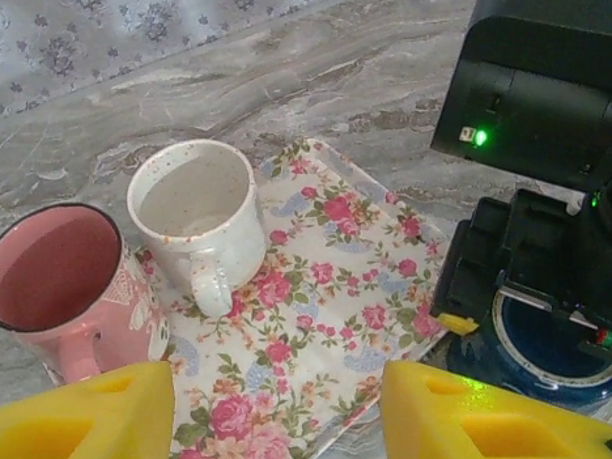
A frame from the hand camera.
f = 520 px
Sweeping your eyes across from the right edge, would the white speckled mug at (191, 199) be seen before or after the midpoint?
Answer:
After.
If the white speckled mug at (191, 199) were pushed a little toward the left edge of the frame, would it get farther from the centre?
Answer:
Yes.
